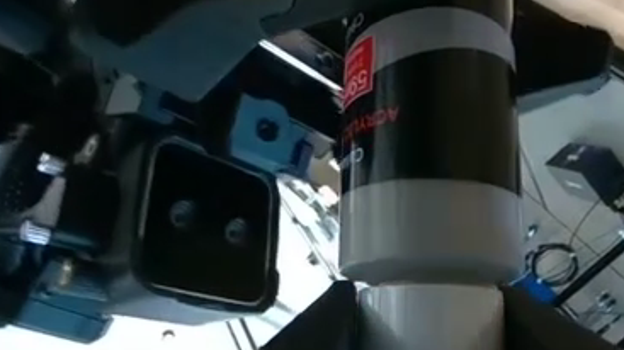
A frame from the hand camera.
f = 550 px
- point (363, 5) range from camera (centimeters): 11
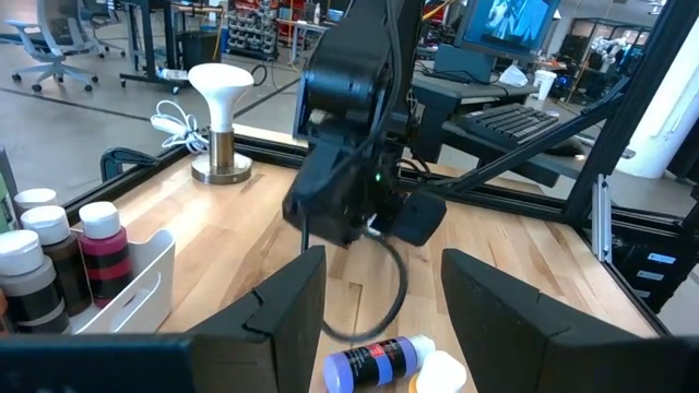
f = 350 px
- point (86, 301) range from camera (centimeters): 32
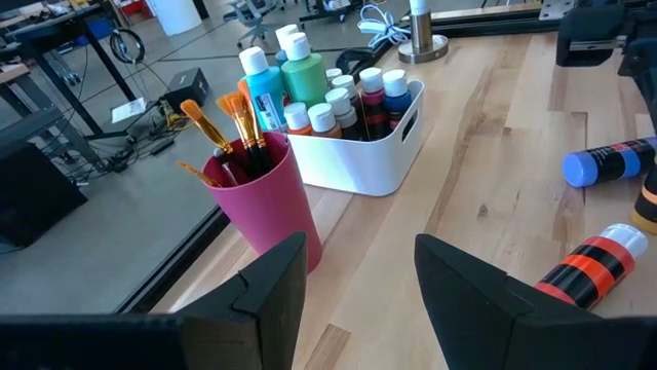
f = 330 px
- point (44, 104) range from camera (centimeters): 221
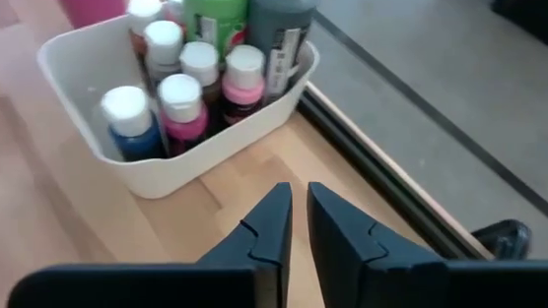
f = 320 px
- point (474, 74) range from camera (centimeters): 173
